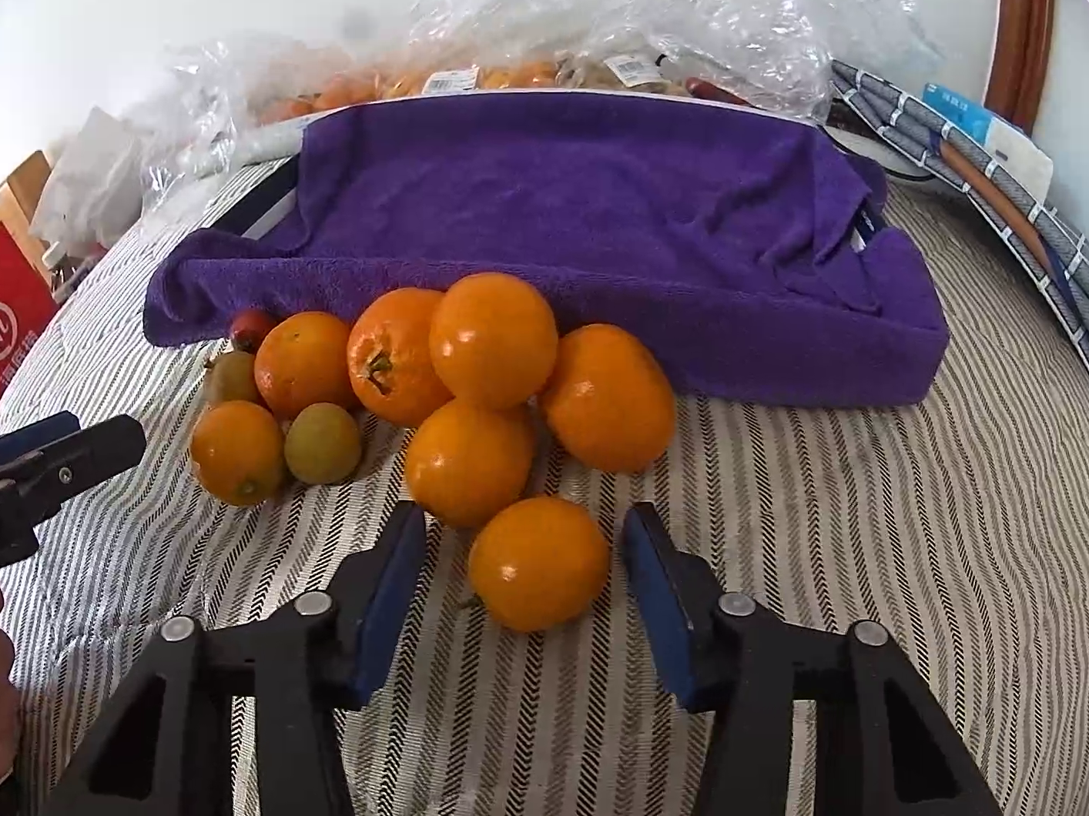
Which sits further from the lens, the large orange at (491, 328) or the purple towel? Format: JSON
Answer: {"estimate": "purple towel"}
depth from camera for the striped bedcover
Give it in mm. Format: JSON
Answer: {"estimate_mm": 90}
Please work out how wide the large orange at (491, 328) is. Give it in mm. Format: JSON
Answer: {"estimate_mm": 31}
